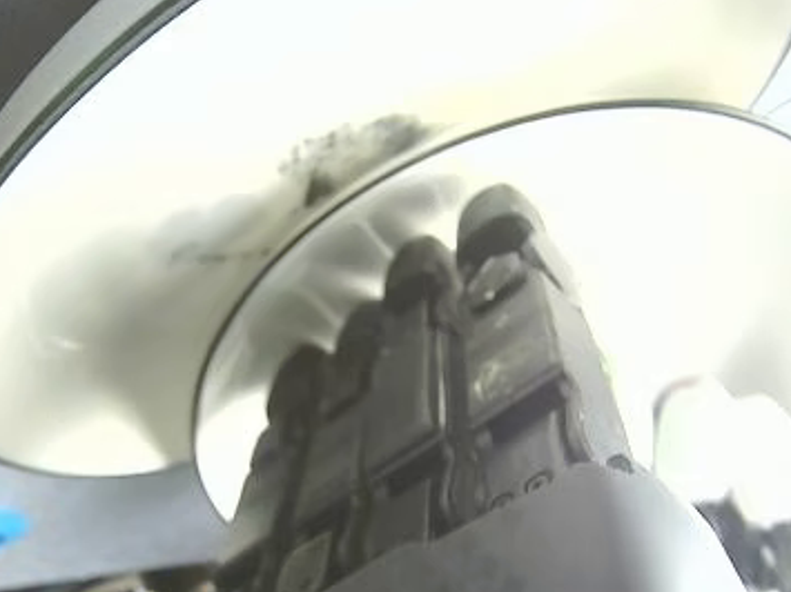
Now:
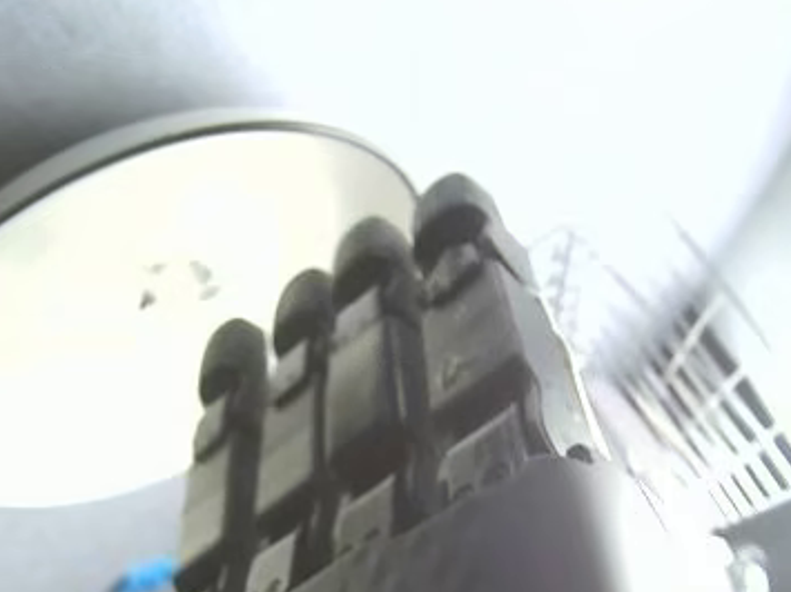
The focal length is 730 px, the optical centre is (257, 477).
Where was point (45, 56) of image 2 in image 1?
out of view
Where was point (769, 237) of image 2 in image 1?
out of view
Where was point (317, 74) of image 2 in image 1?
out of view
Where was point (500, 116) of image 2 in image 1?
out of view
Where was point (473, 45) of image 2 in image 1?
out of view
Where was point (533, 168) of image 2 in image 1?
out of view
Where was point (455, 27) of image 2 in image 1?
out of view
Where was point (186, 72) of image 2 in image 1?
out of view
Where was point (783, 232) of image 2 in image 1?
out of view
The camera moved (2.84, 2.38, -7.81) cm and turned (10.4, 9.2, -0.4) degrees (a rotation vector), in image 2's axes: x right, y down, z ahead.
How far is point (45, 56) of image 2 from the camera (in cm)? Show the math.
Match in image 1: out of view, so can't triangulate
Estimated depth ≈ 16.2 cm
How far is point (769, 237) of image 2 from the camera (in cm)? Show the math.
Match in image 1: out of view, so can't triangulate
Estimated depth ≈ 45.2 cm
